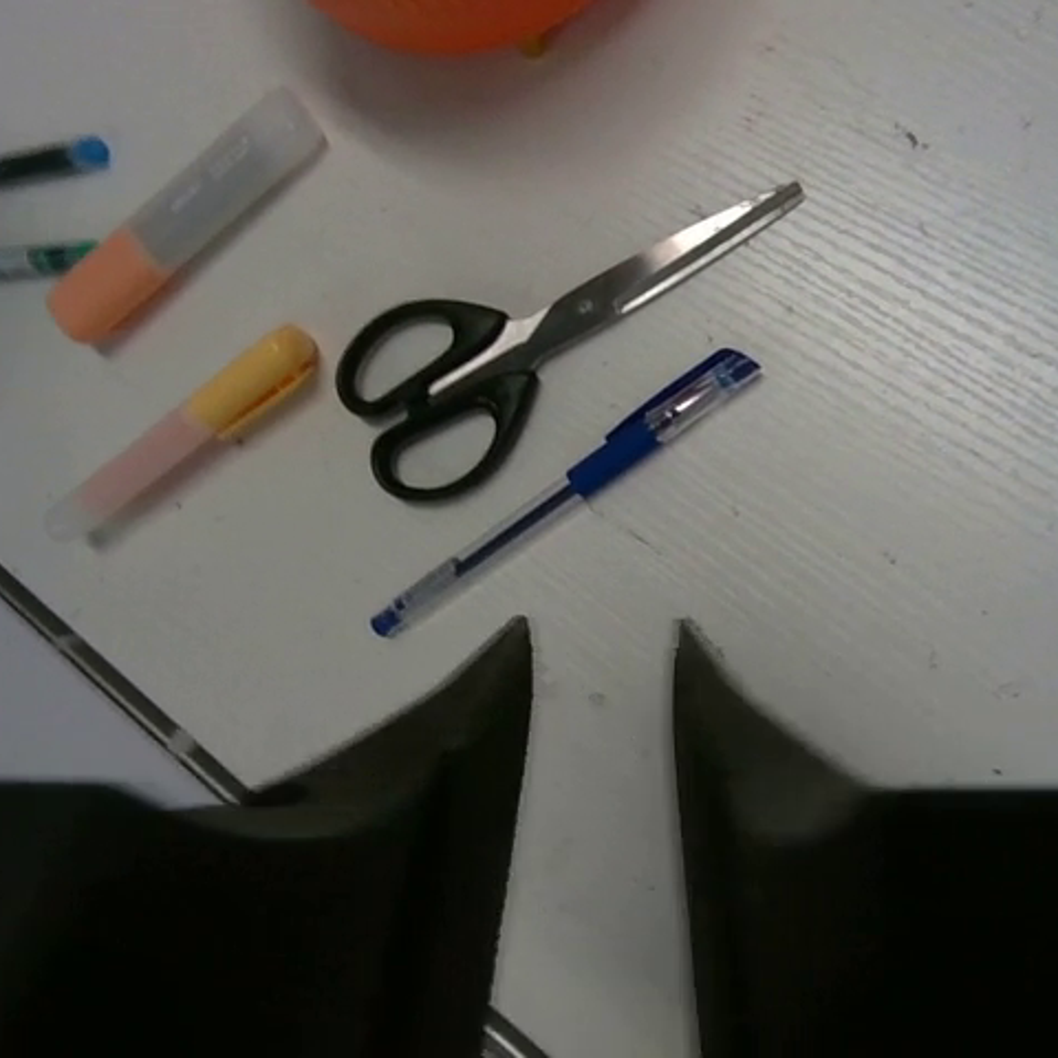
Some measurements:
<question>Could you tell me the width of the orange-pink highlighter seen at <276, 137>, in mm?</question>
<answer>24 millimetres.</answer>
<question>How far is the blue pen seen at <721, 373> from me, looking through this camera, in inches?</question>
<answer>9.9 inches.</answer>
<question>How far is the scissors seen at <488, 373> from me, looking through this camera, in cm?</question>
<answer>27.1 centimetres.</answer>
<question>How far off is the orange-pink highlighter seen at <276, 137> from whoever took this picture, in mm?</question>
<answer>293 millimetres.</answer>
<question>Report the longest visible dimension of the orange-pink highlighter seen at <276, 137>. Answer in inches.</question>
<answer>4.6 inches.</answer>
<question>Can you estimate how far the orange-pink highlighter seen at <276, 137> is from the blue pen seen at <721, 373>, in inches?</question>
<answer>7.0 inches.</answer>
